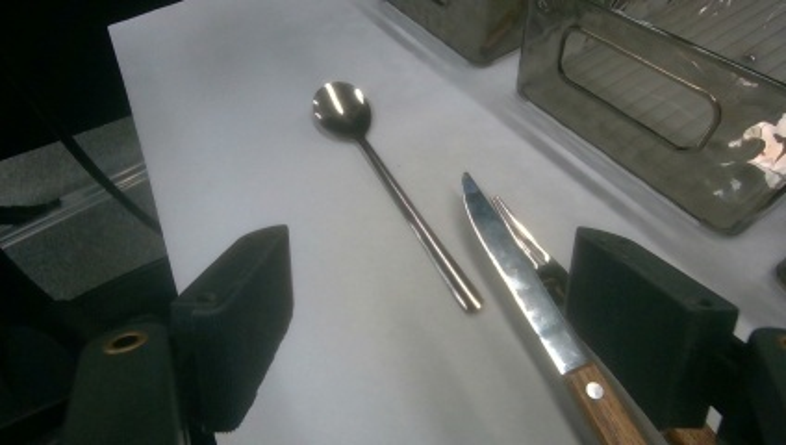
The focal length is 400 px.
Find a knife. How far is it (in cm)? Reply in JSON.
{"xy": [610, 418], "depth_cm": 14.2}
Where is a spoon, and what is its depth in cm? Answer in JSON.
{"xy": [342, 110], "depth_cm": 26.7}
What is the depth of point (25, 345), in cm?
26.9
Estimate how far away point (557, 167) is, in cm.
22.9
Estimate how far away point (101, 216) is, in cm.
112.1
